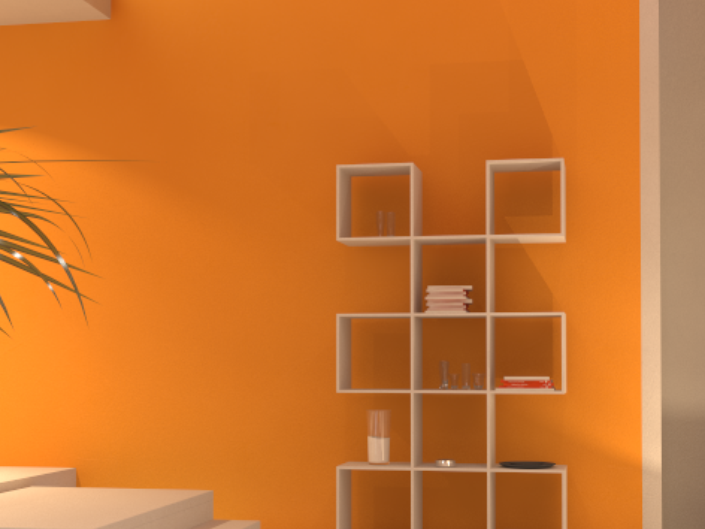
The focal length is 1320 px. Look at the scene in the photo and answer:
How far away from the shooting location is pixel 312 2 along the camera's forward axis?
24.7 feet

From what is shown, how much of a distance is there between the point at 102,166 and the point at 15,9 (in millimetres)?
995

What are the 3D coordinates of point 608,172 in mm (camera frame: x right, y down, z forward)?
(1369, -489, 7151)

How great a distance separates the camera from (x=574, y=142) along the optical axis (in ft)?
23.6

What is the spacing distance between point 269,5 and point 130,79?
91 centimetres

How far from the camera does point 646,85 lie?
281 inches

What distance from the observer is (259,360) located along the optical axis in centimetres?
743

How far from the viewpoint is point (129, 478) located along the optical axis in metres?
7.52

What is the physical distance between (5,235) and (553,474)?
4.48m

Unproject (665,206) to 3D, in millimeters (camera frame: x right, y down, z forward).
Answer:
(1773, -323, 7574)

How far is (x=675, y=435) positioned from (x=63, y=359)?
353 cm

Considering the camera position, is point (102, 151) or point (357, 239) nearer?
point (357, 239)

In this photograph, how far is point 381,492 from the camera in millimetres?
7245

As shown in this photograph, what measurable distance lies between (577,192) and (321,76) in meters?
1.56

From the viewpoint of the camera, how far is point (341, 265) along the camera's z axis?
738 cm

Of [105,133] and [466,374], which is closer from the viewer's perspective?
[466,374]

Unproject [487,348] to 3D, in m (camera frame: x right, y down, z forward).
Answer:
(0.69, 0.43, 6.80)

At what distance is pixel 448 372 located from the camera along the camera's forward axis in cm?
697

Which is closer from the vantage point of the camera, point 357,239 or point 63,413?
point 357,239

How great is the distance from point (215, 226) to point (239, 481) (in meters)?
1.45

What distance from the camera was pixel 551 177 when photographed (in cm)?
721
